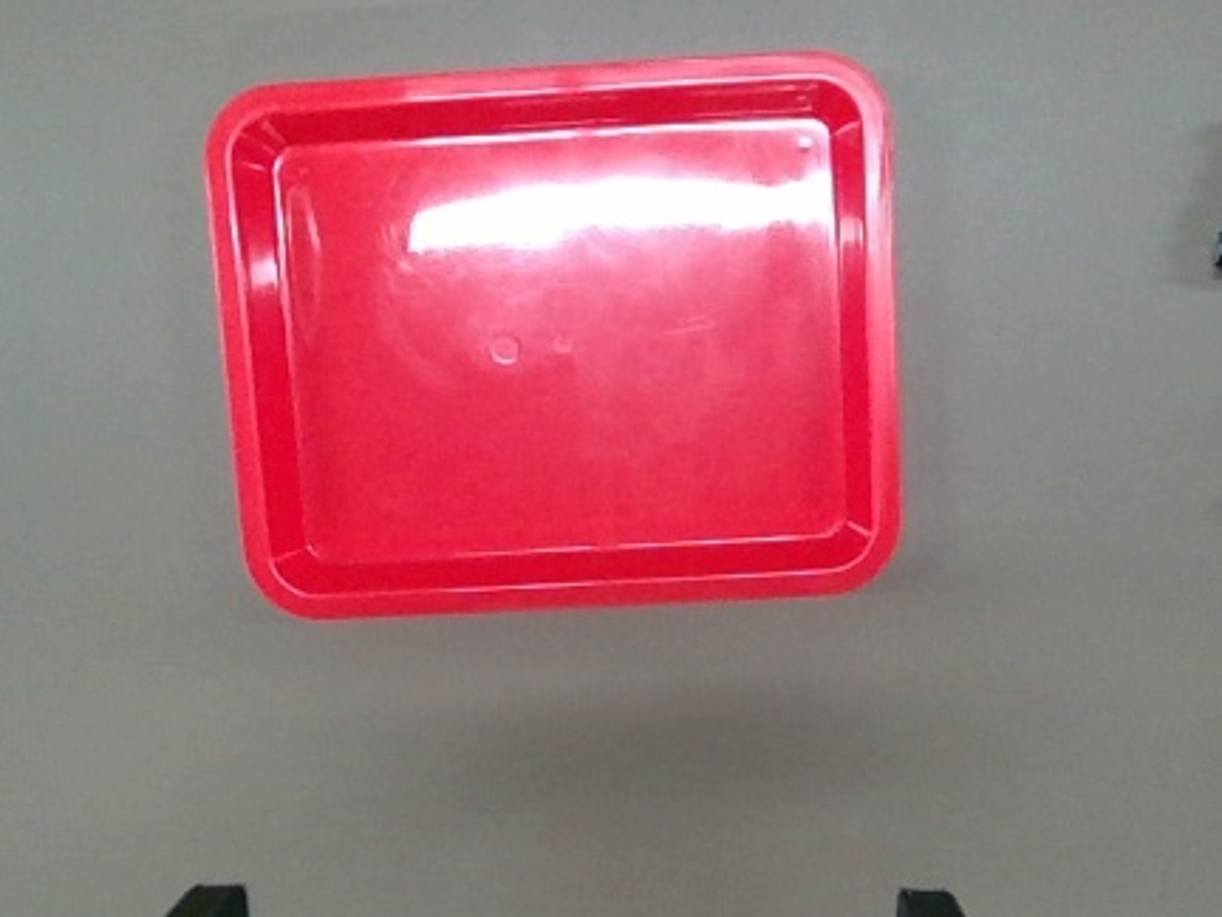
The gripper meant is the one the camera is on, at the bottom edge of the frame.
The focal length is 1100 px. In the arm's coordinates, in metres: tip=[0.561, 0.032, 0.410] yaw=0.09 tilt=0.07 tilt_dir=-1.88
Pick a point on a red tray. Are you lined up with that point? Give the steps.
Red tray: at (558, 318)
Going straight down, the gripper lands at: (648, 493)
Offset right in the picture ≈ -0.044 m
Offset up in the picture ≈ 0.091 m
Picture right, in the arm's axes = (cos(yaw), sin(yaw)) = (cos(0.09), sin(0.09)) = (0.996, 0.090)
Picture up, in the arm's axes = (-sin(yaw), cos(yaw)) = (-0.090, 0.996)
Move = offset right × picture right + offset up × picture up = -0.044 × (0.996, 0.090) + 0.091 × (-0.090, 0.996) = (-0.052, 0.087) m
New position = tip + move = (0.561, 0.032) + (-0.052, 0.087) = (0.509, 0.119) m
Length of the move = √((-0.052)² + 0.087²) = 0.101 m
Lined up (within 0.02 m)? 0.101 ≥ 0.02, so no
